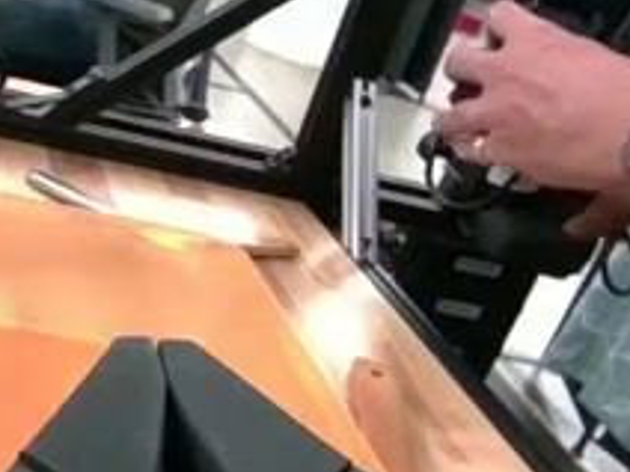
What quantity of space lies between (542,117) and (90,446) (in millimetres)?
442

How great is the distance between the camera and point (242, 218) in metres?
0.801

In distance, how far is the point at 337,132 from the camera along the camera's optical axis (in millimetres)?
882

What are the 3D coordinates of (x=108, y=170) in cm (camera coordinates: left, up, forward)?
(17.2, 5.5, 79.1)

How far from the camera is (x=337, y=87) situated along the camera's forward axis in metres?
0.867

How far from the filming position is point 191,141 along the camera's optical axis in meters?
0.873

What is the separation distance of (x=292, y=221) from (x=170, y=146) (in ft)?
0.403

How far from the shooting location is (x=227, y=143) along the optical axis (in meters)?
0.887

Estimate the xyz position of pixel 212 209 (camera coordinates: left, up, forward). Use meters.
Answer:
(0.086, 0.022, 0.793)

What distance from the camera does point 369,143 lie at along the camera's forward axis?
0.856 meters

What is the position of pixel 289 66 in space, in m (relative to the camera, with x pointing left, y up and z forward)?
(0.029, 0.165, 0.962)

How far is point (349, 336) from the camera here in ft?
2.136

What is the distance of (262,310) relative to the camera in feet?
1.528

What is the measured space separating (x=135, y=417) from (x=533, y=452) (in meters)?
0.524

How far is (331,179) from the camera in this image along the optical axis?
89.3 cm

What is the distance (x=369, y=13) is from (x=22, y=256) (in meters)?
0.458
